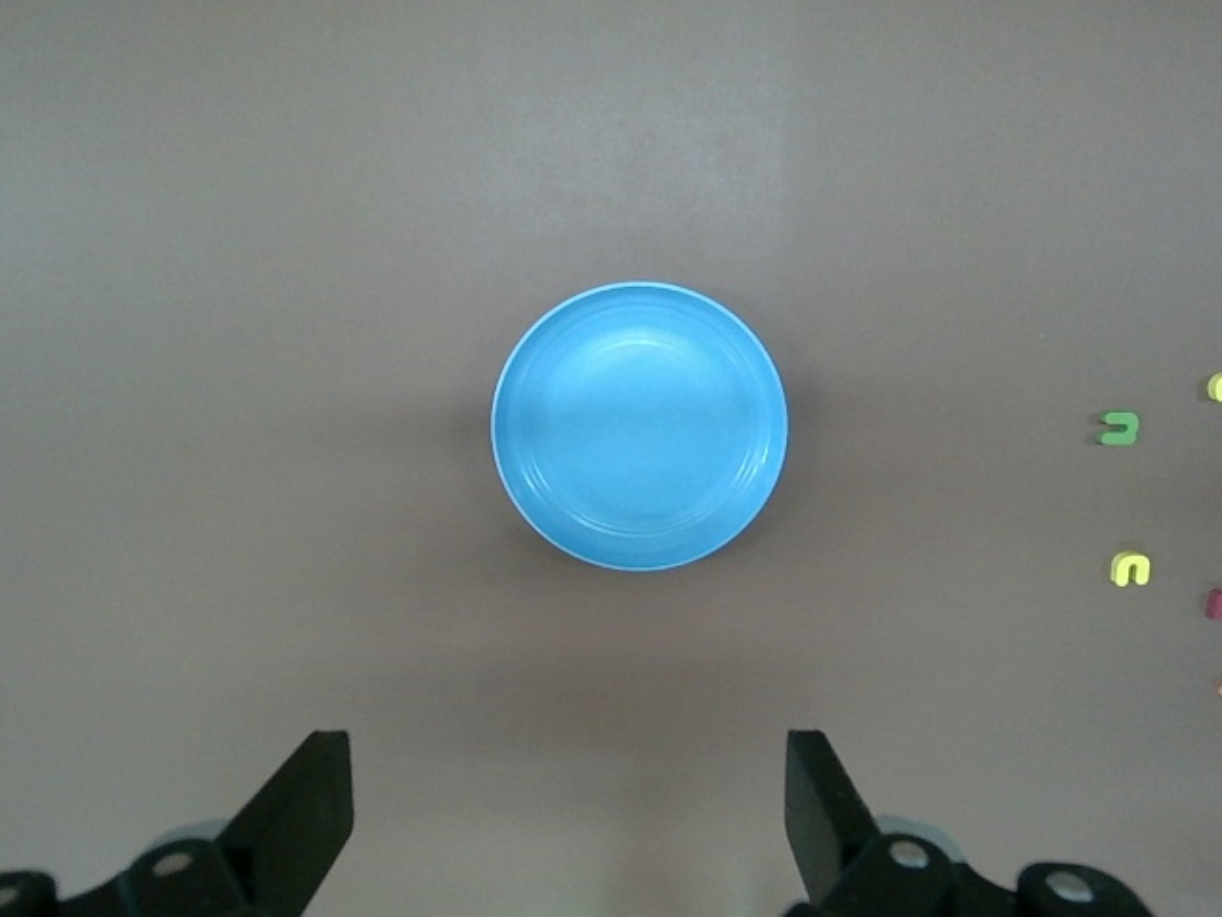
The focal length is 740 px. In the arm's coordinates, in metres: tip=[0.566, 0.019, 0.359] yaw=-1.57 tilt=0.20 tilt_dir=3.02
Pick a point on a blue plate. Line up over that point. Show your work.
Blue plate: pixel (642, 425)
Spot straight below the gripper: (613, 407)
Offset right in the image ≈ 0.020 m
Offset up in the image ≈ -0.012 m
Image right, in the arm's axes = (cos(yaw), sin(yaw)) = (cos(-1.57), sin(-1.57)) = (0.001, -1.000)
Image up, in the arm's axes = (-sin(yaw), cos(yaw)) = (1.000, 0.001)
Move = offset right × image right + offset up × image up = 0.020 × (0.001, -1.000) + (-0.012) × (1.000, 0.001) = (-0.012, -0.020) m
New position = tip + move = (0.566, 0.019) + (-0.012, -0.020) = (0.554, -0.001) m
Length of the move = √((-0.012)² + (-0.020)²) = 0.023 m
Already lined up (within 0.02 m)? 0.023 ≥ 0.02, so no
